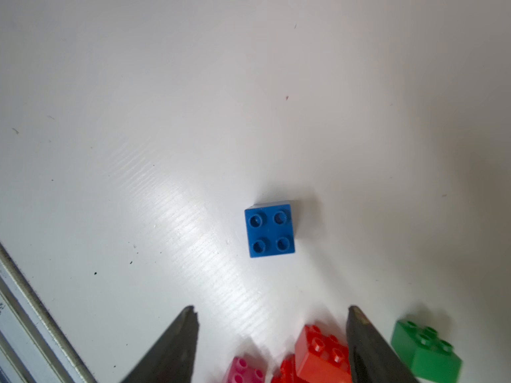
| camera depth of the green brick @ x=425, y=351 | 6.1 in |
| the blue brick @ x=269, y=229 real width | 1.3 in |
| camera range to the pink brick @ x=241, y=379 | 6.8 in |
